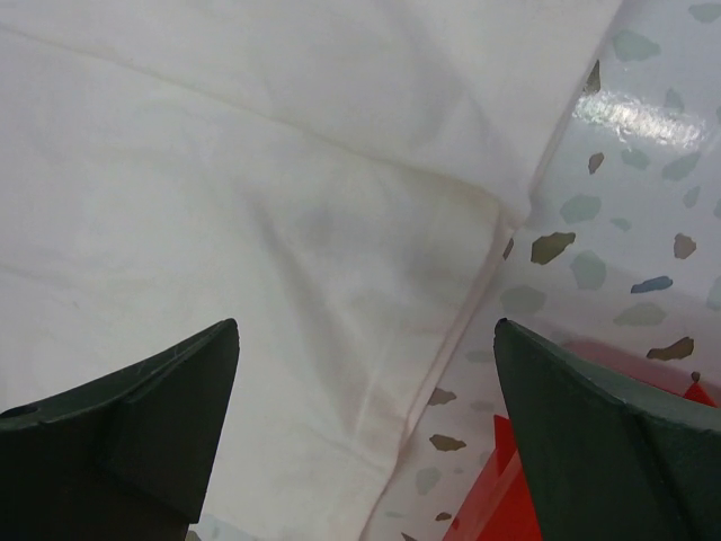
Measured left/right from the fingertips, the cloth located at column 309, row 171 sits three centimetres left.
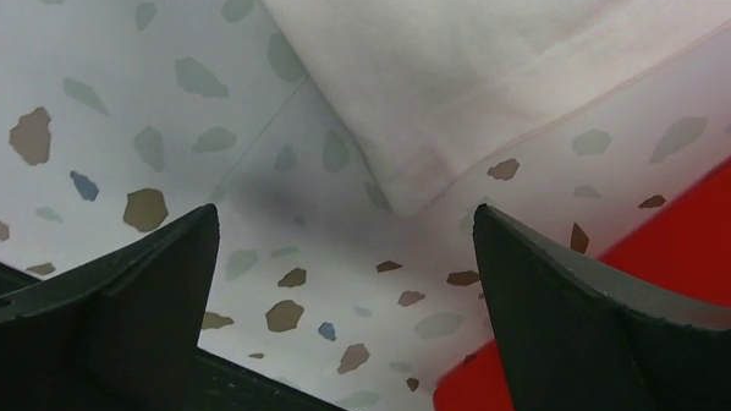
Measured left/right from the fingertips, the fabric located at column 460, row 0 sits three centimetres right.
